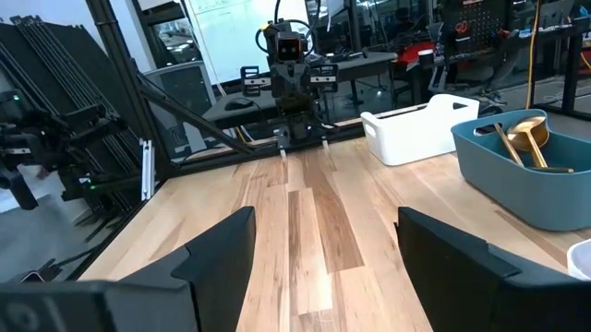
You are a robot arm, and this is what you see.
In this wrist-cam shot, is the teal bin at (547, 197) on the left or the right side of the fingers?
To center on the teal bin, the arm must translate right.

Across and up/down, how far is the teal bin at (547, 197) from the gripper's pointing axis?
The in-plane displacement from the gripper axis to the teal bin at (547, 197) amounts to 23.7 cm to the right and 8.0 cm down.

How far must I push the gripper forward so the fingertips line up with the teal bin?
Measured along the approach axis, the fingertips are short of the teal bin by 17.4 cm.

